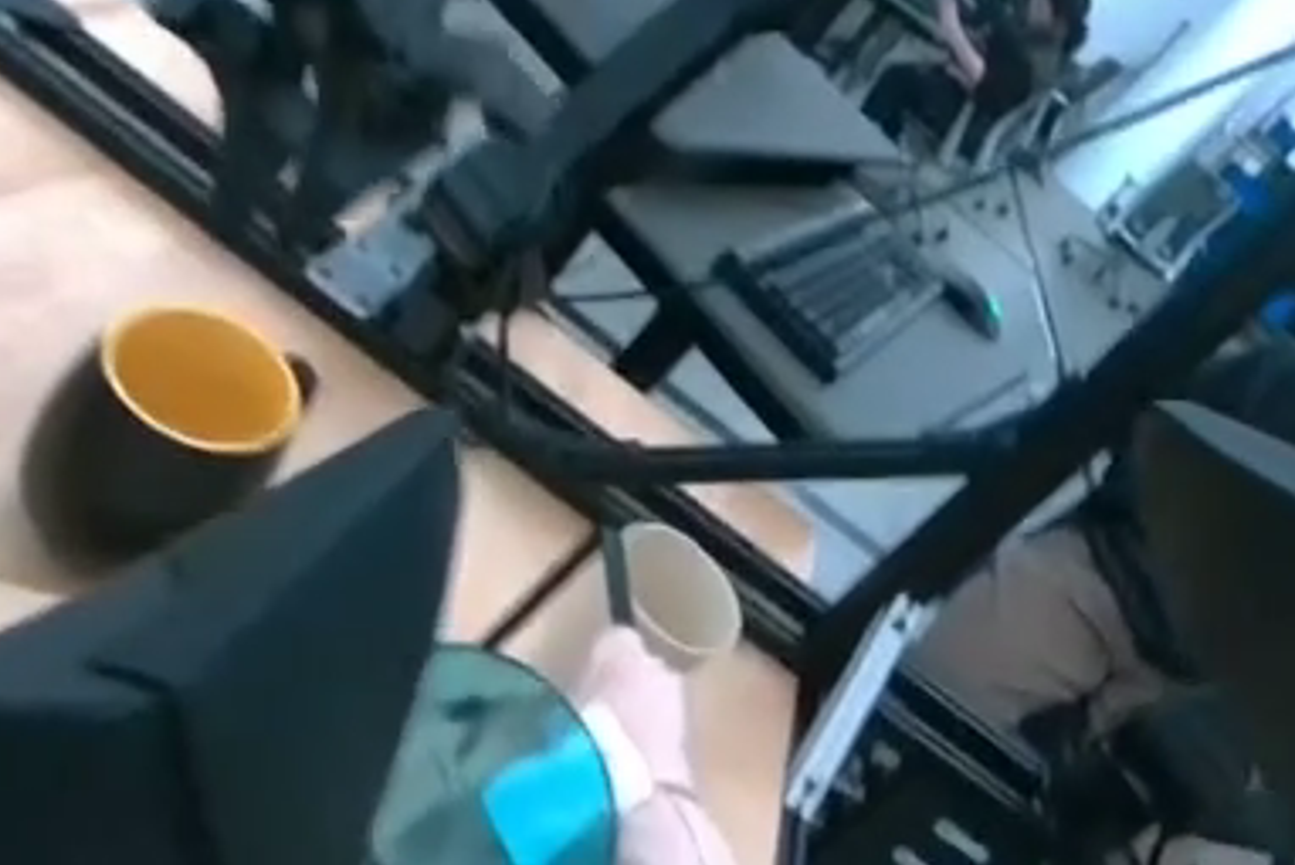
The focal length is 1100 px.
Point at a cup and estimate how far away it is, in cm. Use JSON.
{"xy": [181, 364], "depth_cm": 50.4}
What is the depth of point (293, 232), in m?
0.427
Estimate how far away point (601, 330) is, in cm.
104.4
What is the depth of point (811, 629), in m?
0.785
